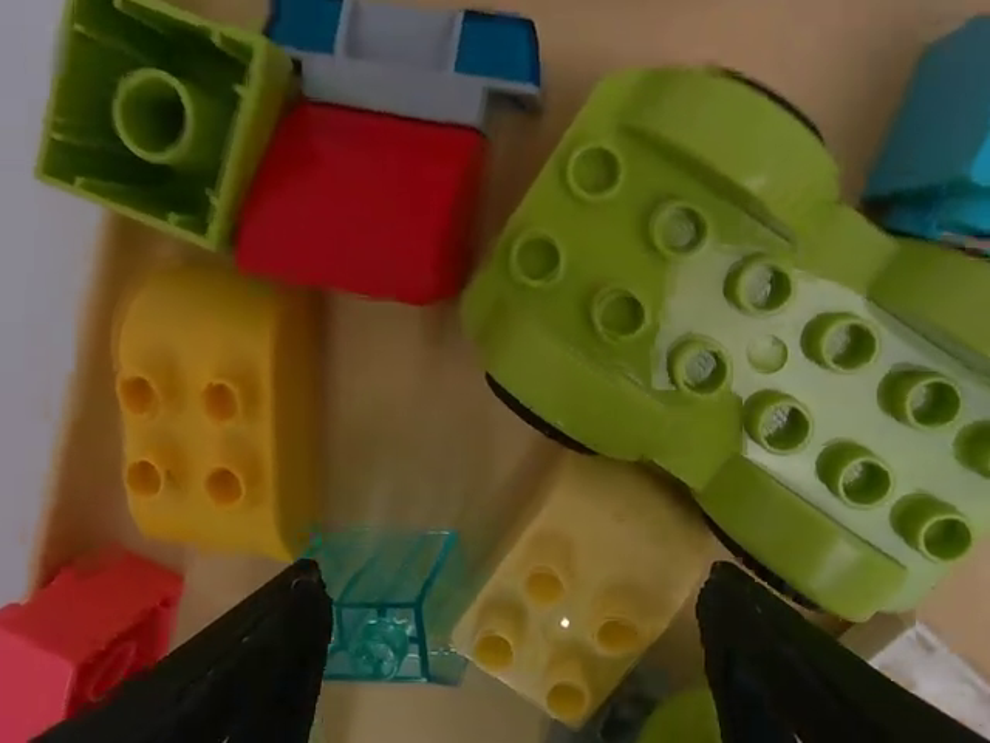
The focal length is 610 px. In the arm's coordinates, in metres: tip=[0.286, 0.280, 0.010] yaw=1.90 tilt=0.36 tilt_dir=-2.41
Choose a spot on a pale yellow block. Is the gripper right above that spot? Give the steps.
Pale yellow block: at (557, 595)
Where the gripper would land: (525, 549)
Gap right in the picture ~ 0.007 m
Gap up in the picture ~ -0.009 m
Picture right, in the arm's axes = (cos(yaw), sin(yaw)) = (cos(1.90), sin(1.90)) = (-0.323, 0.946)
Picture up, in the arm's axes = (-sin(yaw), cos(yaw)) = (-0.946, -0.323)
Move = gap right * picture right + gap up * picture up = 0.007 * (-0.323, 0.946) + (-0.009) * (-0.946, -0.323) = (0.006, 0.010) m
Goal = tip + move = (0.286, 0.280) + (0.006, 0.010) = (0.292, 0.290) m
Length of the move = sqrt(0.006**2 + 0.010**2) = 0.012 m
Lined up (within 0.02 m)? 0.012 < 0.02, so yes
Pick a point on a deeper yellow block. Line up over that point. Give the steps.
Deeper yellow block: at (211, 410)
Where the gripper would land: (525, 549)
Gap right in the picture ~ -0.059 m
Gap up in the picture ~ 0.026 m
Picture right, in the arm's axes = (cos(yaw), sin(yaw)) = (cos(1.90), sin(1.90)) = (-0.323, 0.946)
Picture up, in the arm's axes = (-sin(yaw), cos(yaw)) = (-0.946, -0.323)
Move = gap right * picture right + gap up * picture up = -0.059 * (-0.323, 0.946) + 0.026 * (-0.946, -0.323) = (-0.006, -0.064) m
Goal = tip + move = (0.286, 0.280) + (-0.006, -0.064) = (0.280, 0.216) m
Length of the move = sqrt((-0.006)**2 + (-0.064)**2) = 0.064 m
Lined up already (within 0.02 m)? 0.064 >= 0.02, so no
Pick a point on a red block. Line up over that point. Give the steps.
Red block: at (362, 202)
Where the gripper would land: (525, 549)
Gap right in the picture ~ -0.023 m
Gap up in the picture ~ 0.062 m
Picture right, in the arm's axes = (cos(yaw), sin(yaw)) = (cos(1.90), sin(1.90)) = (-0.323, 0.946)
Picture up, in the arm's axes = (-sin(yaw), cos(yaw)) = (-0.946, -0.323)
Move = gap right * picture right + gap up * picture up = -0.023 * (-0.323, 0.946) + 0.062 * (-0.946, -0.323) = (-0.051, -0.042) m
Goal = tip + move = (0.286, 0.280) + (-0.051, -0.042) = (0.235, 0.238) m
Length of the move = sqrt((-0.051)**2 + (-0.042)**2) = 0.066 m
Lined up already (within 0.02 m)? 0.066 >= 0.02, so no
